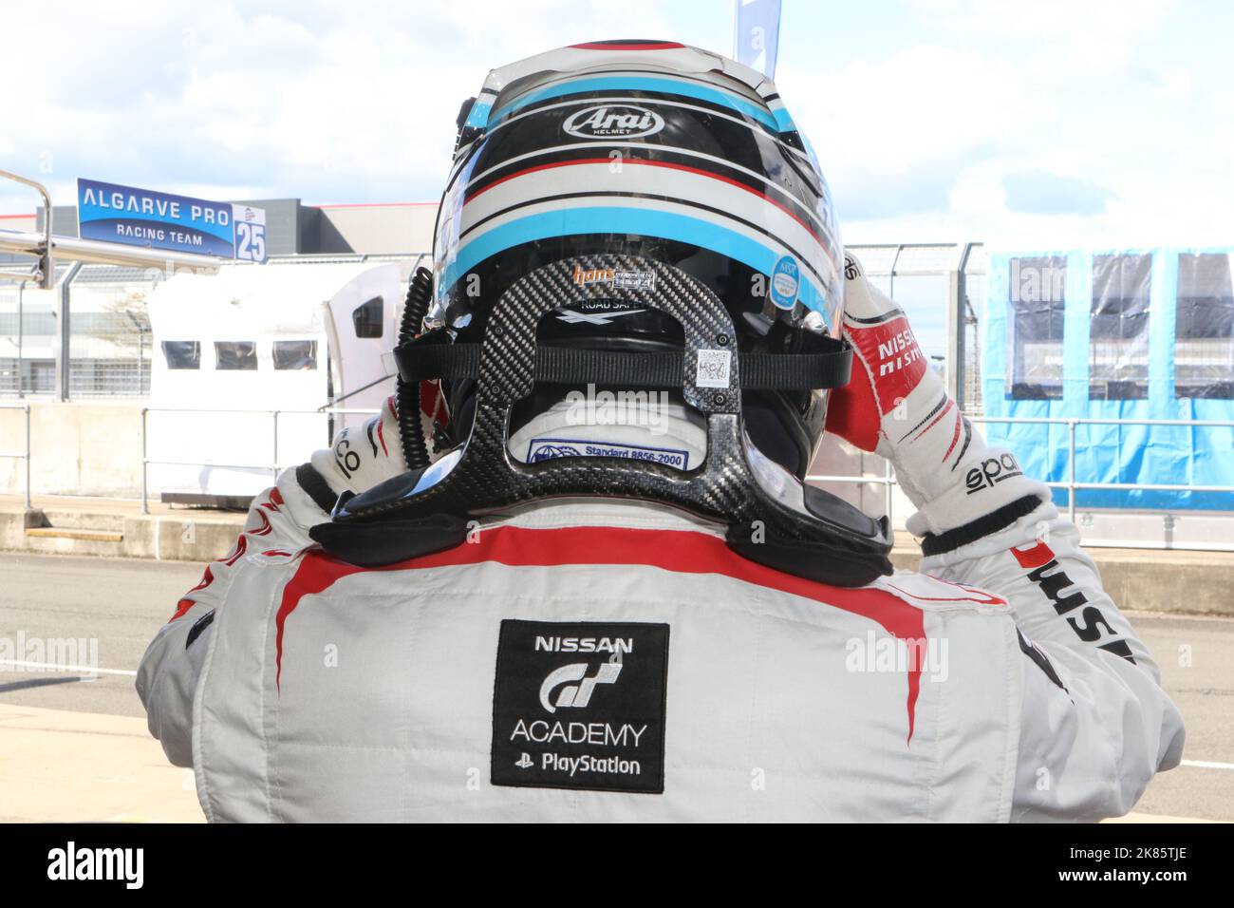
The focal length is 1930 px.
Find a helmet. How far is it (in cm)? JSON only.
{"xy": [633, 293], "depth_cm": 117.8}
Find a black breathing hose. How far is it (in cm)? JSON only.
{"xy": [412, 389], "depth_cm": 137.7}
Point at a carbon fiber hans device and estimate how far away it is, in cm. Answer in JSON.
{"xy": [698, 493], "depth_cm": 111.2}
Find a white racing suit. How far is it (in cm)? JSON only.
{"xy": [648, 672], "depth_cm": 106.9}
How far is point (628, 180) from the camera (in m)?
1.231
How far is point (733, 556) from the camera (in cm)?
111.6
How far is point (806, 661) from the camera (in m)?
1.071
